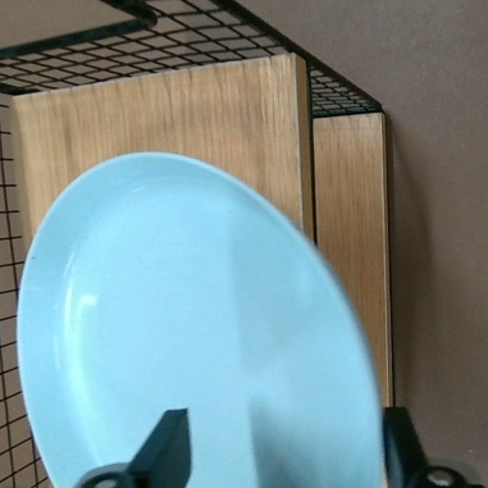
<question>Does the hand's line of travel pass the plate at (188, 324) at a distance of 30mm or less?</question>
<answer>No.</answer>
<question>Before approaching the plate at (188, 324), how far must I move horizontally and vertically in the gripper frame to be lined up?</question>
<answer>Left by 41mm; up by 24mm.</answer>
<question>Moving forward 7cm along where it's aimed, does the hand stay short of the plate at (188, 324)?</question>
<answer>No.</answer>
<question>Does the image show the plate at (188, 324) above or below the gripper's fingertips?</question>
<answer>Above.</answer>
